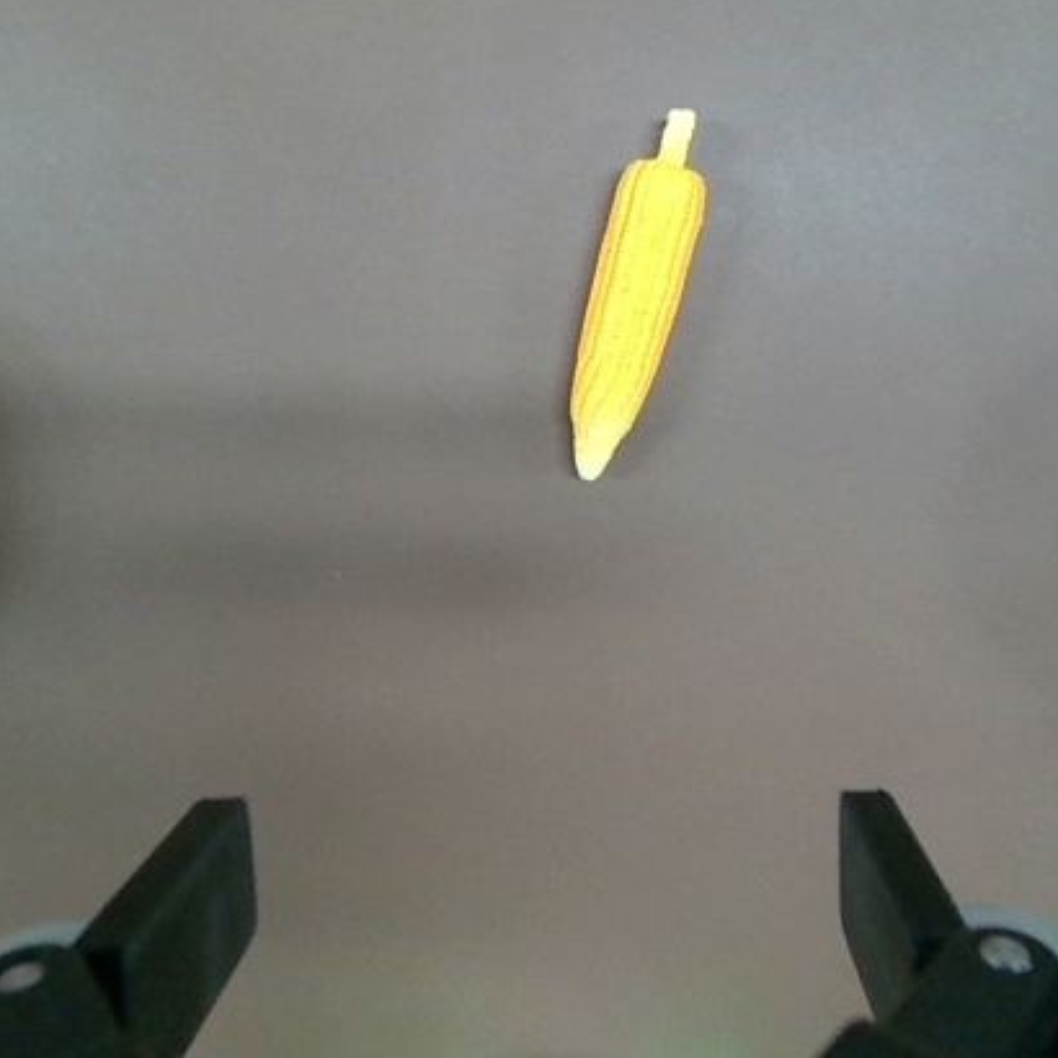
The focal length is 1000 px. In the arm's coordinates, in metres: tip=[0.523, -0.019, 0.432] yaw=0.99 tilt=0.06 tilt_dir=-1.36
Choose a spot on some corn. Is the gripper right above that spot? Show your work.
Corn: pixel (656, 212)
Spot straight below the gripper: (618, 436)
Offset right in the image ~ 0.022 m
Offset up in the image ~ 0.121 m
Image right, in the arm's axes = (cos(yaw), sin(yaw)) = (cos(0.99), sin(0.99)) = (0.549, 0.836)
Image up, in the arm's axes = (-sin(yaw), cos(yaw)) = (-0.836, 0.549)
Move = offset right * image right + offset up * image up = 0.022 * (0.549, 0.836) + 0.121 * (-0.836, 0.549) = (-0.089, 0.085) m
Goal = tip + move = (0.523, -0.019) + (-0.089, 0.085) = (0.434, 0.066) m
Distance to move = sqrt((-0.089)**2 + 0.085**2) = 0.123 m
Lined up (within 0.02 m)? 0.123 >= 0.02, so no
